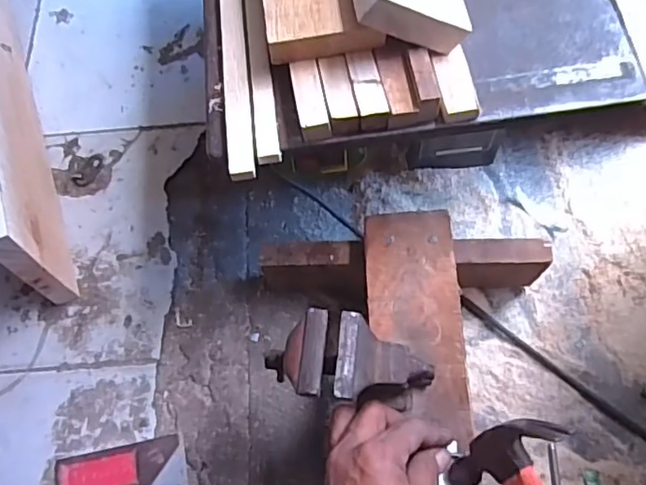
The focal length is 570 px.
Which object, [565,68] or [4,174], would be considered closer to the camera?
[565,68]

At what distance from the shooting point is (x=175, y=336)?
0.612m

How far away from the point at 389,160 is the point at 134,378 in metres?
0.370

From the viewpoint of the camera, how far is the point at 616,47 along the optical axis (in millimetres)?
439

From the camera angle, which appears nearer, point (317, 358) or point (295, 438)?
point (317, 358)

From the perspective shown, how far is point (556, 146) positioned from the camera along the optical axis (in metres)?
0.682

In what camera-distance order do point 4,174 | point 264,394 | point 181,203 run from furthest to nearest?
1. point 181,203
2. point 264,394
3. point 4,174

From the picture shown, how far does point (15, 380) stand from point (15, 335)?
4.8cm

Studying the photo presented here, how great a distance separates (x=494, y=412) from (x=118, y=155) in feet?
1.696

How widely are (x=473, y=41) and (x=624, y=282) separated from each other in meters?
0.323

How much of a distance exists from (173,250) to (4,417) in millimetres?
237

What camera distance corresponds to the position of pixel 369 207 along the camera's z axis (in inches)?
26.00

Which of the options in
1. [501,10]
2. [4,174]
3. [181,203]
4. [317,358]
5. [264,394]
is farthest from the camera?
[181,203]

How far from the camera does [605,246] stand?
62.8 cm

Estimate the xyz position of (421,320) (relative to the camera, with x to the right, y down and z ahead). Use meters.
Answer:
(0.083, 0.066, 0.496)

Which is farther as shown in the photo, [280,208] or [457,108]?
[280,208]

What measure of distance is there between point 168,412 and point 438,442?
28.8cm

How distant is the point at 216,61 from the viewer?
0.461 meters

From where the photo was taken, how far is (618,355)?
588 mm

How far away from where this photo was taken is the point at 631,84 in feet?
1.388

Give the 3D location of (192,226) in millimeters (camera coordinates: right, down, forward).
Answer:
(-154, -19, 667)

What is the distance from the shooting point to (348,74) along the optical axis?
16.74 inches

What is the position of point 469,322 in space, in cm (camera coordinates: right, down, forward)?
(15.3, 8.3, 60.9)
